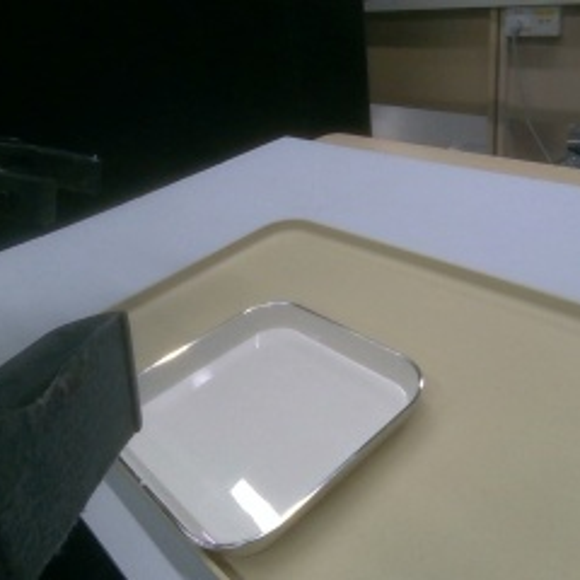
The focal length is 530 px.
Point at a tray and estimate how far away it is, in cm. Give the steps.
Position in the image: (274, 402)
Edge pixels: (160, 500), (344, 330)
Size in the image = √((344 - 160)² + (500 - 330)²) = 251 px
Real size ≈ 16.2 cm
Depth = focal length · real size / size in the image = 530 · 16.2 / 251 = 34.2 cm
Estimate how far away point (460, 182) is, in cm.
59.5
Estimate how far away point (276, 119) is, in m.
1.097
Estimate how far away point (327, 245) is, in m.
0.503
